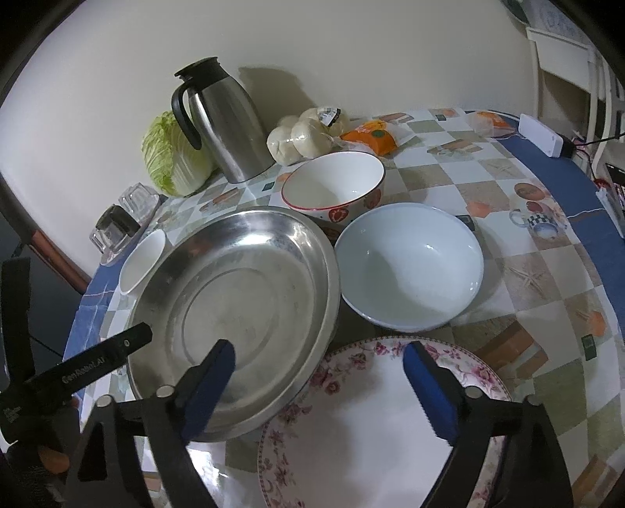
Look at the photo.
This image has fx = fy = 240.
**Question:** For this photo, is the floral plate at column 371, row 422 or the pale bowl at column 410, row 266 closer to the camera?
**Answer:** the floral plate

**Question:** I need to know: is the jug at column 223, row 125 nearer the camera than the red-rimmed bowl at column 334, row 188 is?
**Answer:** no

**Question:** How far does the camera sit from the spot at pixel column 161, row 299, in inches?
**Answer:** 9 inches

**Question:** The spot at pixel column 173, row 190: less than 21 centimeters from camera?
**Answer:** no

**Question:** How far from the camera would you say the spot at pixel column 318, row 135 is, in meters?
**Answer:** 0.36 meters

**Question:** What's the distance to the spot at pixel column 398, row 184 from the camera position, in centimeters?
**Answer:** 29 centimeters

